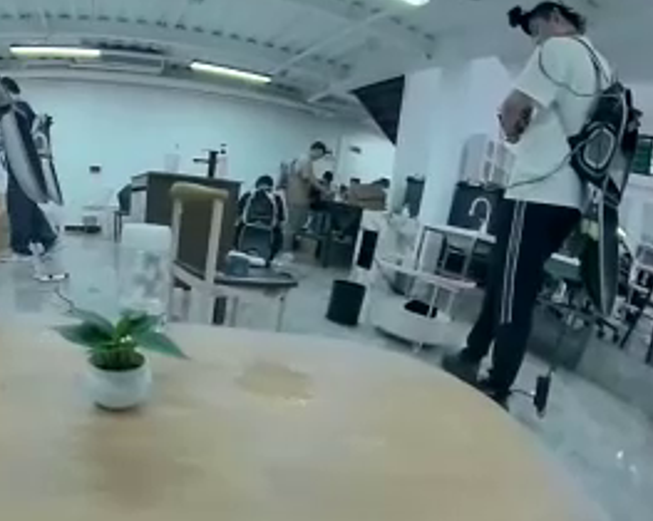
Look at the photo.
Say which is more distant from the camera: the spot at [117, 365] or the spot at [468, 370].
spot at [468, 370]
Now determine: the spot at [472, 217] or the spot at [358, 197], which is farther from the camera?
spot at [358, 197]
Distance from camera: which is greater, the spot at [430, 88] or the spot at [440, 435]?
spot at [430, 88]
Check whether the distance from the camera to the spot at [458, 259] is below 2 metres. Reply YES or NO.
NO.
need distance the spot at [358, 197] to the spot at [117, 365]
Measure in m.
5.20
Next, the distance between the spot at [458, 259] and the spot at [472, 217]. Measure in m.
0.46
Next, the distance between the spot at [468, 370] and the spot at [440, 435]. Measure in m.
1.83
